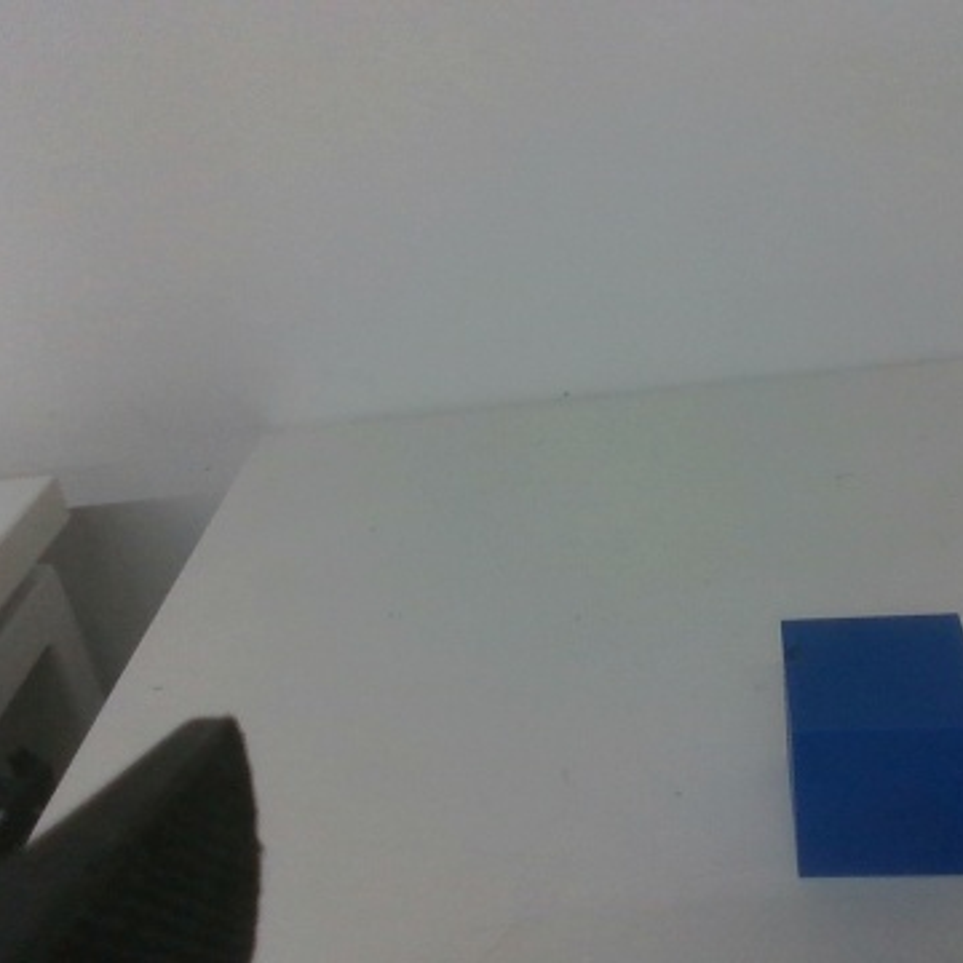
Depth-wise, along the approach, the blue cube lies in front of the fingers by 15.8 cm.
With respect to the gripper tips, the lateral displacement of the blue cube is 6.8 cm right.
